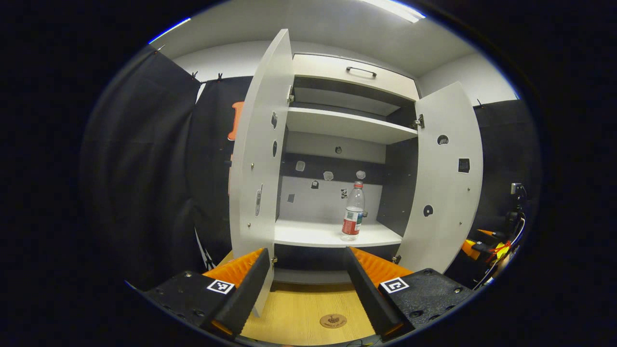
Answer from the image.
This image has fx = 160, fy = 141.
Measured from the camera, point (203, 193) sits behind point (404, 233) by 28.8 centimeters.
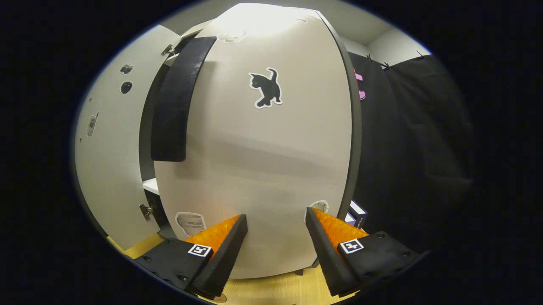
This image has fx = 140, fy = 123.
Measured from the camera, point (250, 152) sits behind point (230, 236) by 3.9 centimeters.
